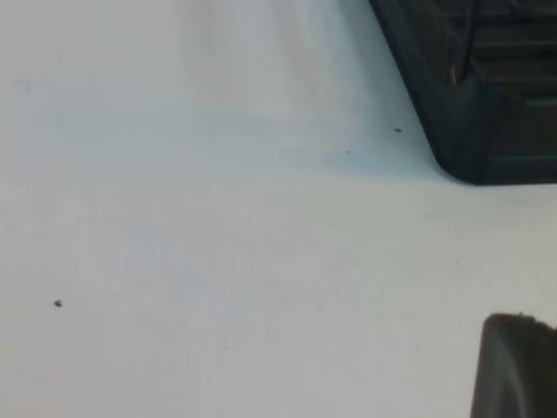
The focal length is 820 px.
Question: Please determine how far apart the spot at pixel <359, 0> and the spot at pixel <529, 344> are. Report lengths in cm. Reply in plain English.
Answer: The distance from the spot at pixel <359, 0> to the spot at pixel <529, 344> is 37.0 centimetres.

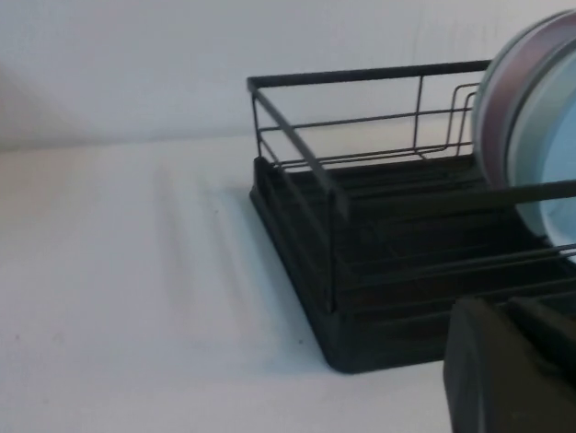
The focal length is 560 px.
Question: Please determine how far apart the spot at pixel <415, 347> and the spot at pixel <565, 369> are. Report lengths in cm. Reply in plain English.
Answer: The distance from the spot at pixel <415, 347> to the spot at pixel <565, 369> is 32.6 centimetres.

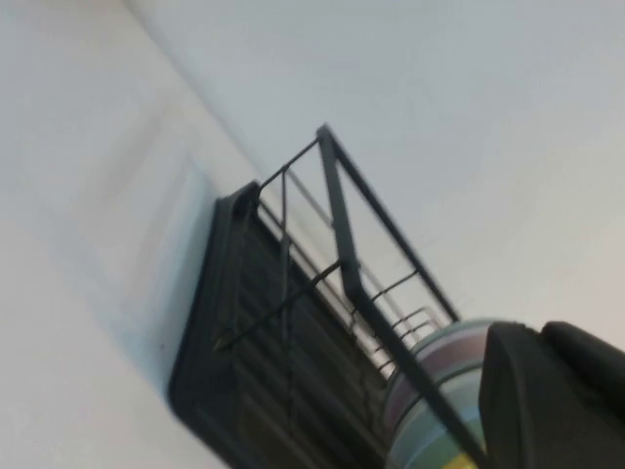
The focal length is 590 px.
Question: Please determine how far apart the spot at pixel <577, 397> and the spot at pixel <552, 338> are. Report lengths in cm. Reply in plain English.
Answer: The distance from the spot at pixel <577, 397> to the spot at pixel <552, 338> is 2.2 centimetres.

